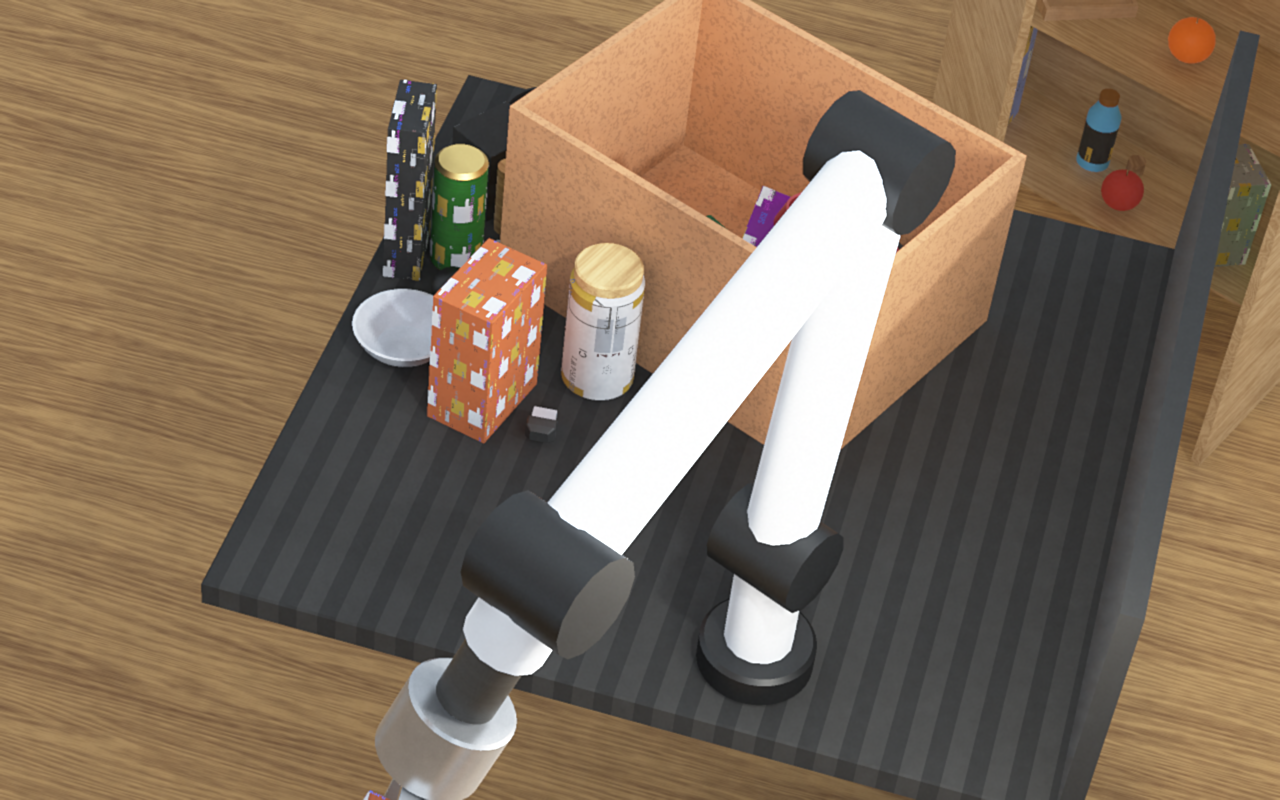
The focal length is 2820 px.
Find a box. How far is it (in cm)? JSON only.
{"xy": [486, 339], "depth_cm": 260.0}
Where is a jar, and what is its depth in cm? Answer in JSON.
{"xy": [603, 321], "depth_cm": 266.6}
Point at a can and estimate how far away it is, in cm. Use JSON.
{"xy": [458, 205], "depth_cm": 278.6}
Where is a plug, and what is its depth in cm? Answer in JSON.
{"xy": [541, 425], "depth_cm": 269.2}
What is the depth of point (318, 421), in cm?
269.6
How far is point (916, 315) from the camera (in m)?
2.708
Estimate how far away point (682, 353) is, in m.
2.009
